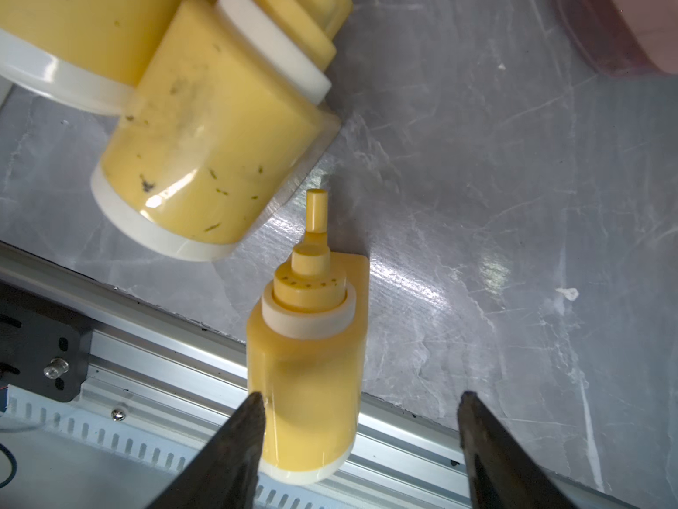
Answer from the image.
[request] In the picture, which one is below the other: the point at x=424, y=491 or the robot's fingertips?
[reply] The point at x=424, y=491.
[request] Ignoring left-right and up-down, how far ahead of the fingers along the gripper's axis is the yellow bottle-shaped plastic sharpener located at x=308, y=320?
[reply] 0.014 metres.
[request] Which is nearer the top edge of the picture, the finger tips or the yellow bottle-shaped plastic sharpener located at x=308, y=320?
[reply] The yellow bottle-shaped plastic sharpener located at x=308, y=320.
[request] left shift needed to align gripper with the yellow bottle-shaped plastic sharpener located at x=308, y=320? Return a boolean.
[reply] True
